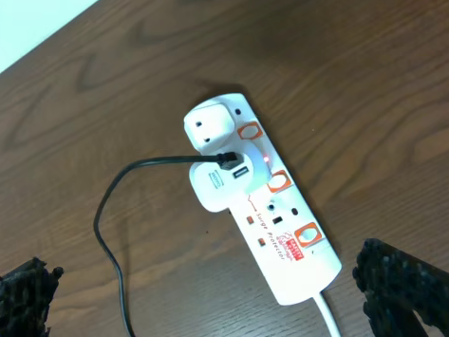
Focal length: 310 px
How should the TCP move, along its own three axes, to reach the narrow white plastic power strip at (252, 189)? Right by 5.1 centimeters, then down by 5.7 centimeters, then forward by 15.9 centimeters
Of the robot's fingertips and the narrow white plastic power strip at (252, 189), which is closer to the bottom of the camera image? The robot's fingertips
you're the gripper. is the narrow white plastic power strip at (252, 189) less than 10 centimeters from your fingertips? No
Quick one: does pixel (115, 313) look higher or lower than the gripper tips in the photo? Lower
